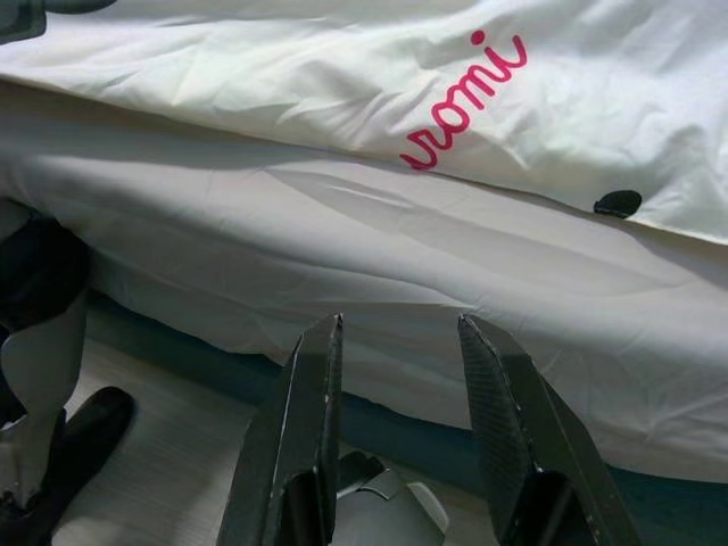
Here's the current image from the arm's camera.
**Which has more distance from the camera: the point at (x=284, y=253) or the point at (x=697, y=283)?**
The point at (x=284, y=253) is further away.

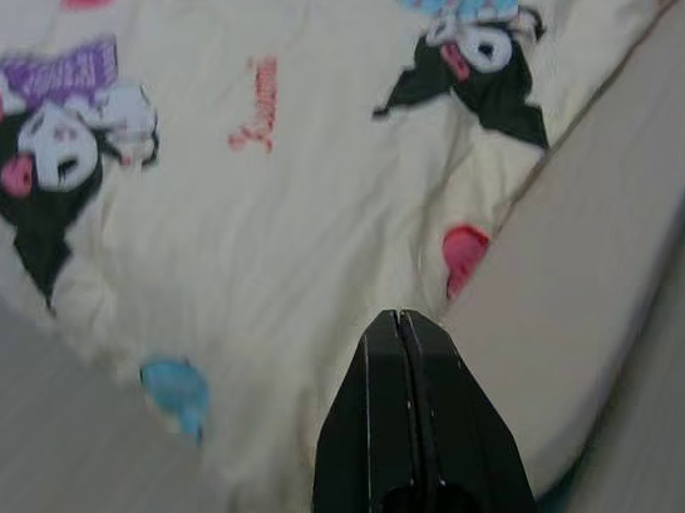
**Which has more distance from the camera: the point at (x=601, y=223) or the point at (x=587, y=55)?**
The point at (x=587, y=55) is further away.

